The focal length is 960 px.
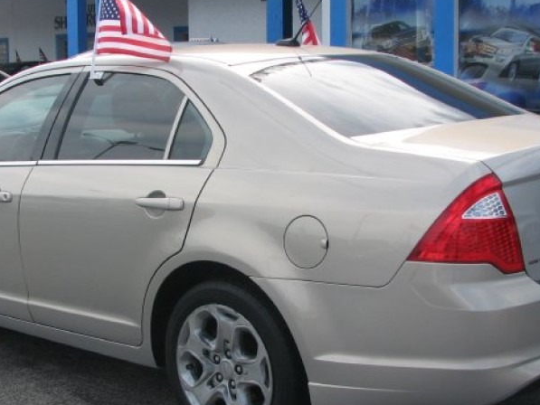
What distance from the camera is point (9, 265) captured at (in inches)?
186

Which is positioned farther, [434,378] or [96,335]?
[96,335]

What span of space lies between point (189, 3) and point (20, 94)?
1389 cm

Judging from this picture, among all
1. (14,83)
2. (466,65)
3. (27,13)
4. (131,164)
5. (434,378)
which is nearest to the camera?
(434,378)

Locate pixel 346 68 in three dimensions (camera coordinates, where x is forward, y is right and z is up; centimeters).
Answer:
(445, 35, 61)

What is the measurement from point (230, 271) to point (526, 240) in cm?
115

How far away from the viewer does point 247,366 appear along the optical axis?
3.79 meters

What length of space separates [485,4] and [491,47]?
0.46 meters

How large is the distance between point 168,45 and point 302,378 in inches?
70.6

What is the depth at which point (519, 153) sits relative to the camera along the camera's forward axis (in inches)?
138

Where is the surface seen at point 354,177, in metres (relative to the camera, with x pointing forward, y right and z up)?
(3.52, 0.31, 0.09)

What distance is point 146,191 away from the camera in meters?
4.11

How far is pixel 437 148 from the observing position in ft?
11.7

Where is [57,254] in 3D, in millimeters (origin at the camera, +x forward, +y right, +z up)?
(4465, -992, -242)

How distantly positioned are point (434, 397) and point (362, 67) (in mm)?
1749

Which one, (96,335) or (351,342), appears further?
(96,335)

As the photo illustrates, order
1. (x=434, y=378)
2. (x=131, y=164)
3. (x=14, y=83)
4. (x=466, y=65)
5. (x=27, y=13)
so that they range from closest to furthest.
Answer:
(x=434, y=378) < (x=131, y=164) < (x=14, y=83) < (x=466, y=65) < (x=27, y=13)

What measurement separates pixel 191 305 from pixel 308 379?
636 millimetres

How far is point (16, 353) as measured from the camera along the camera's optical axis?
17.7ft

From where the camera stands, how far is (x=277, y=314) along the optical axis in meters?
3.66

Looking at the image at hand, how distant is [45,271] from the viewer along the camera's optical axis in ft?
14.9

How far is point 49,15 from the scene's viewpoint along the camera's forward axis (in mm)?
29003

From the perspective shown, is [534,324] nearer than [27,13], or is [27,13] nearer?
[534,324]
